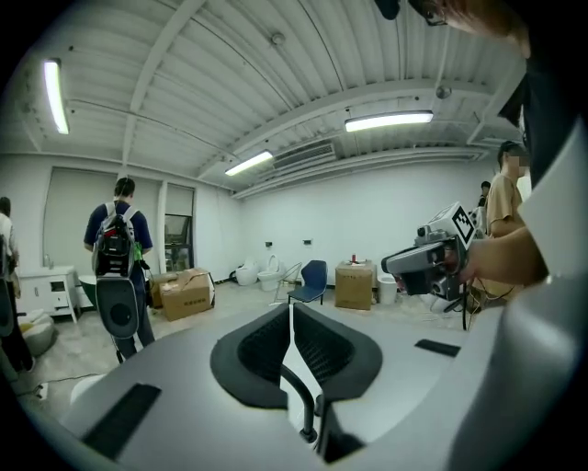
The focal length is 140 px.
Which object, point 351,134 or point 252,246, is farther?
point 252,246

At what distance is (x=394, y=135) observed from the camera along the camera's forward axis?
1814mm

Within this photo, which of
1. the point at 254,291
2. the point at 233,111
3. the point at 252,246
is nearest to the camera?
the point at 233,111

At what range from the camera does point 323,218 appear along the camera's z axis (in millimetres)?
3026

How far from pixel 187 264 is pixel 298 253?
9.324ft

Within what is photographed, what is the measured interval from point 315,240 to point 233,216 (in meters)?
2.575

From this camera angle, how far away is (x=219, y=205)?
143.08 inches

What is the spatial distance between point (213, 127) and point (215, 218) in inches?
93.80

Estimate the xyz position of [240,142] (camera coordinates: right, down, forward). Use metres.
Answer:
(-0.854, -1.621, 2.033)

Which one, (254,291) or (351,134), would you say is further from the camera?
(254,291)

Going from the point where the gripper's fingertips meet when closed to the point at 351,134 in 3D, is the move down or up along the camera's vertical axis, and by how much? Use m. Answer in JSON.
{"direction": "up", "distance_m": 1.844}

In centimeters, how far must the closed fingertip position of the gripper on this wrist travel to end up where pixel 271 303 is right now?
256.3

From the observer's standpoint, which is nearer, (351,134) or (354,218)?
(351,134)

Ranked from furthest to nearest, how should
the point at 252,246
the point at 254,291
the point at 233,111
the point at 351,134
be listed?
the point at 252,246, the point at 254,291, the point at 351,134, the point at 233,111

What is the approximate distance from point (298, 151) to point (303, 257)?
2.301m

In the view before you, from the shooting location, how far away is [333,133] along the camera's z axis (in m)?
1.851

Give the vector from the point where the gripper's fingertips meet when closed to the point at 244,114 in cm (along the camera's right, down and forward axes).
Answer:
(-64.8, -178.4, 142.4)

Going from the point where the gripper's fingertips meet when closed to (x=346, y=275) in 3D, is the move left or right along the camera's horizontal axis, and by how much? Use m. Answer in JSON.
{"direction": "right", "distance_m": 0.880}

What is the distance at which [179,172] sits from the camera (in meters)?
2.468

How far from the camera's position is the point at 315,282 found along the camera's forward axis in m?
1.883

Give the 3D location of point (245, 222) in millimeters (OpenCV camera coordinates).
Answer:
(-1386, -444, 4205)

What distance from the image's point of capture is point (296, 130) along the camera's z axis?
1.939 m

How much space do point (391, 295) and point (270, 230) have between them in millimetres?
3096

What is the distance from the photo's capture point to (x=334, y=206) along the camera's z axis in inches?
114.24

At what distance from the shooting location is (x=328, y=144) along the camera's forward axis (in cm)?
206.0

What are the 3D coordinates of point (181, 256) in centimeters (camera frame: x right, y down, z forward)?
(-270.5, 49.7, 291.6)

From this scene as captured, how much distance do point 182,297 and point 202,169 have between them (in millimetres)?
2694
